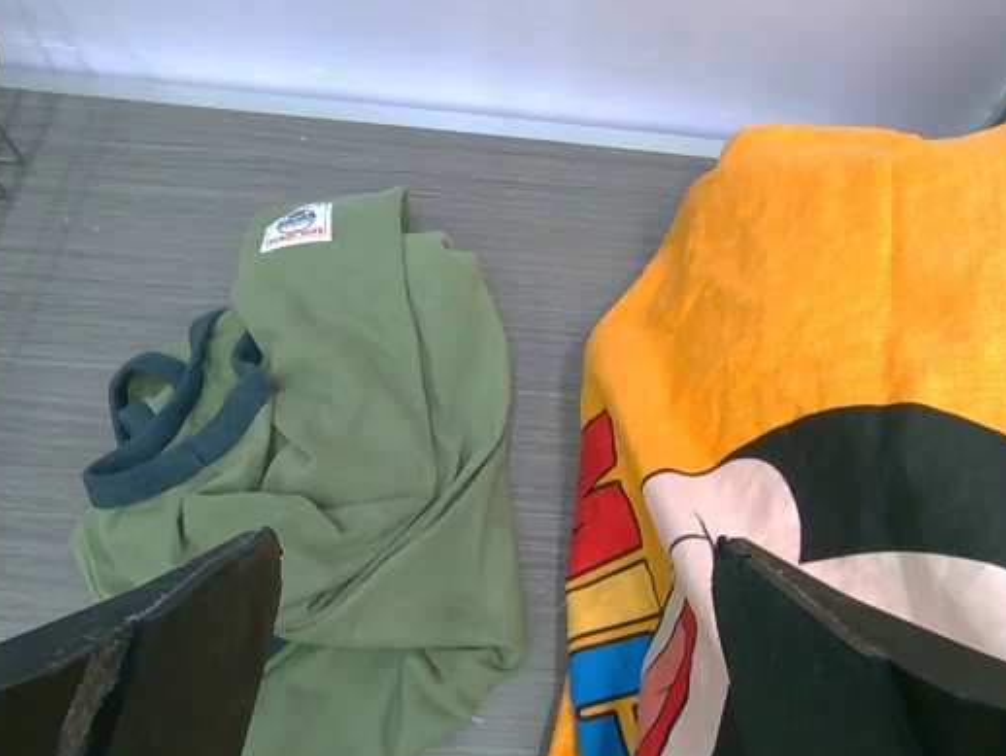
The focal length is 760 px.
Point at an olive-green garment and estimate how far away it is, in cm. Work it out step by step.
Pixel: (344, 428)
Opposite edges: (90, 582), (506, 423)
Apparent size = √((506 - 90)² + (582 - 423)²) = 445 px
Physical size ≈ 22.5 cm
Distance = focal length · physical size / apparent size = 760 · 22.5 / 445 = 38.4 cm
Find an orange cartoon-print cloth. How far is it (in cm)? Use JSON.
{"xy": [859, 370], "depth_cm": 26.7}
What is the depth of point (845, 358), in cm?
27.3
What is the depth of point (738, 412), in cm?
30.8
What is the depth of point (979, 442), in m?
0.229
